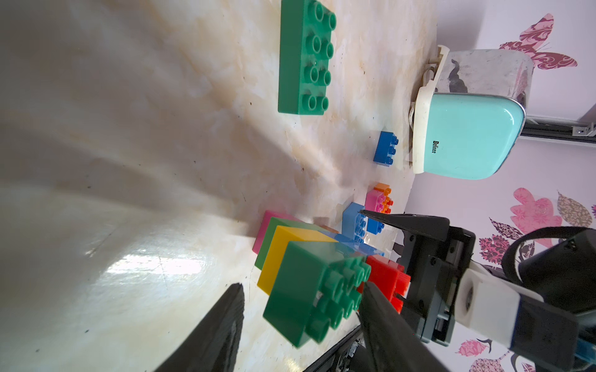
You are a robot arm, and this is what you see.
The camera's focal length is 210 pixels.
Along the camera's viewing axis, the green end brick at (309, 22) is 5 inches out.
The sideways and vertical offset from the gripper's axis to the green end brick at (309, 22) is 0 inches right and 4 inches up.
